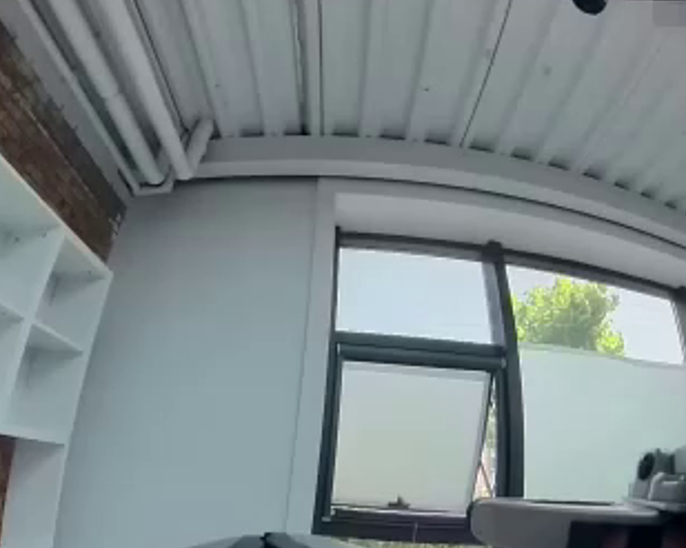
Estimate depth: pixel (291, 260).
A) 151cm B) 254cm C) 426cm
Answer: A)
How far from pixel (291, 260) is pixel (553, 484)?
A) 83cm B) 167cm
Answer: B)
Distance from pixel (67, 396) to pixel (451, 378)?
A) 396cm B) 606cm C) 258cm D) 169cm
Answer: D)
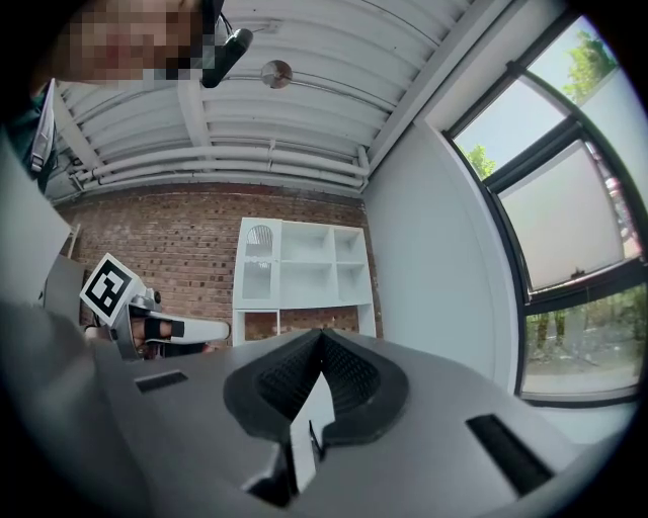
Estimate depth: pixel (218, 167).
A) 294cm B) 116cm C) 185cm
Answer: B)
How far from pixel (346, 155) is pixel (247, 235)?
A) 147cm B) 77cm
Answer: A)
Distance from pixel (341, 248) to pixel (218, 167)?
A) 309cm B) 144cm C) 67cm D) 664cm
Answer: B)
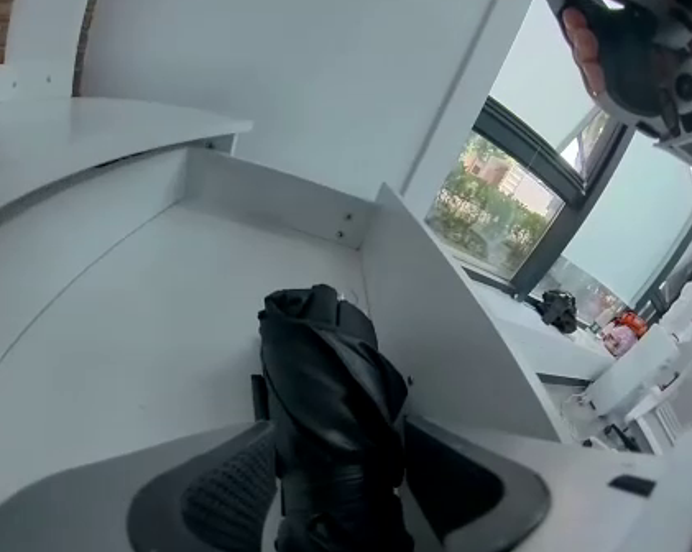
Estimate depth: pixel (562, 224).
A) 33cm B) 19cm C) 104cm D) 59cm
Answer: C)
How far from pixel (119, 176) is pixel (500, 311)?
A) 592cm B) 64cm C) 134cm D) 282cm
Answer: C)
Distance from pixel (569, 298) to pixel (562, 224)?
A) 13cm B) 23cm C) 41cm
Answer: C)
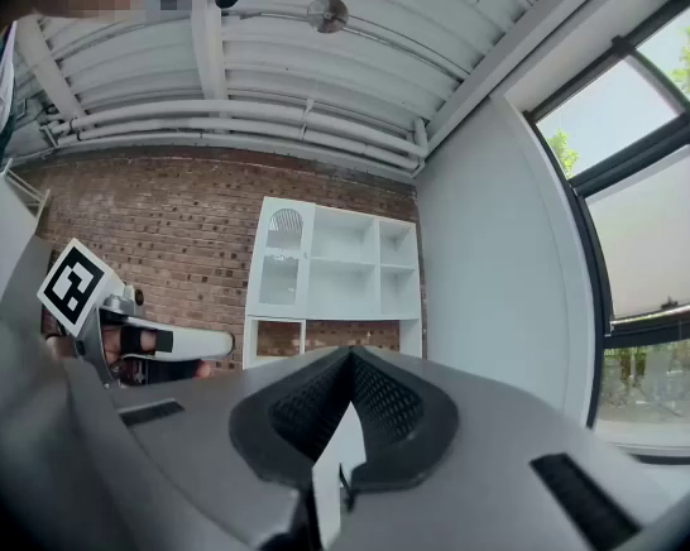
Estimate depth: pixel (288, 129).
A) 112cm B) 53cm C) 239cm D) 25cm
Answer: A)
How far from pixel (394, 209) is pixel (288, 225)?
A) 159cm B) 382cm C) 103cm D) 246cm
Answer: C)
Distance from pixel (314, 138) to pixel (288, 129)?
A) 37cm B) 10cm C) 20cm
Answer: C)
